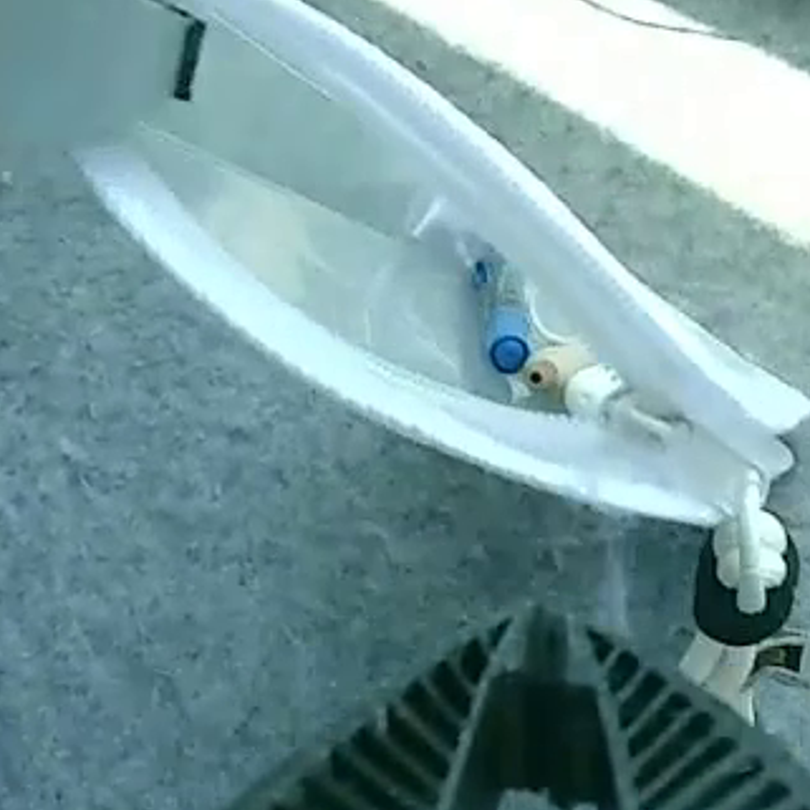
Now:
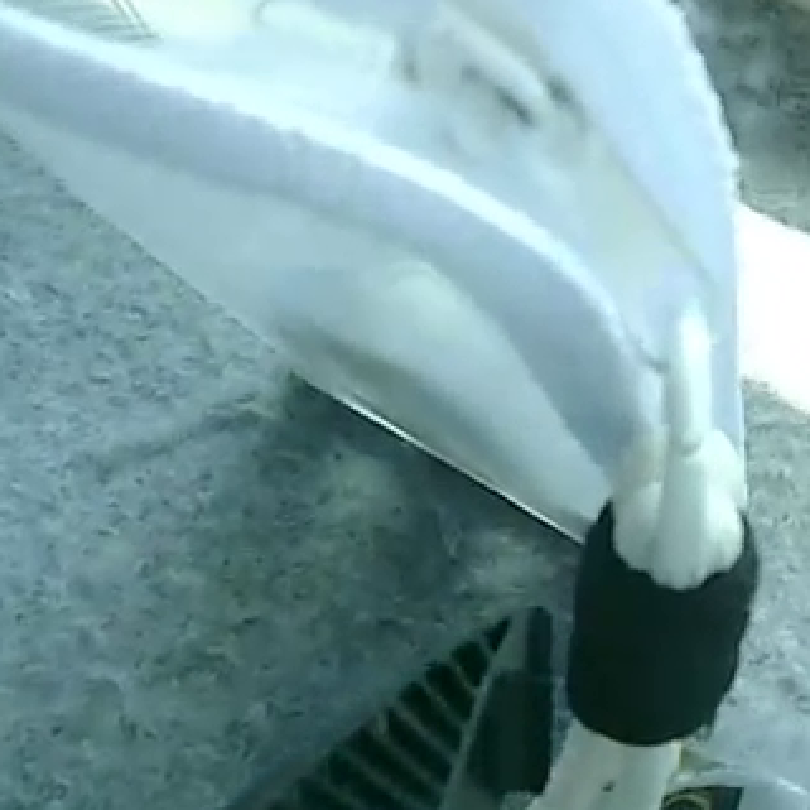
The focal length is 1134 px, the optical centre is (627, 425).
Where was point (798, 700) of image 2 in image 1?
out of view
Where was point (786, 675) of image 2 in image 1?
out of view
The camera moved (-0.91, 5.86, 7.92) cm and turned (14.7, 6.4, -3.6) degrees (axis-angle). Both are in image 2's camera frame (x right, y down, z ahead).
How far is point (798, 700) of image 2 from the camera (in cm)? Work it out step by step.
In image 1: out of view, so can't triangulate
Depth by eye ~ 24.9 cm
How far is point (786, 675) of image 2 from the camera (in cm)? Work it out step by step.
In image 1: out of view, so can't triangulate
Depth by eye ~ 25.3 cm
